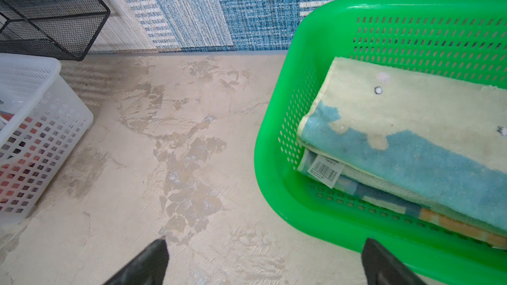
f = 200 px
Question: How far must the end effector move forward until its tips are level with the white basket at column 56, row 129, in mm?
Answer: 239mm along the approach axis.

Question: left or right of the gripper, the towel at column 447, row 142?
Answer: The answer is right.

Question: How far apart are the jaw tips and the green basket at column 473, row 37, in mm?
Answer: It measures 314mm.

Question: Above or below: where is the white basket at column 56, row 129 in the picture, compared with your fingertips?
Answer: The white basket at column 56, row 129 appears above the fingertips in the picture.

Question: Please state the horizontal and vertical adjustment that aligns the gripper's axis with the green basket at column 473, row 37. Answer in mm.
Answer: Go 239mm to the right and 82mm up.

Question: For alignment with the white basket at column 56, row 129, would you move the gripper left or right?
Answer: Left, I think.

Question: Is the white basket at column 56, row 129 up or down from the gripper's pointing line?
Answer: The gripper should go down.

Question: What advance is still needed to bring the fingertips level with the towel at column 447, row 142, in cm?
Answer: Close to 10.8cm.

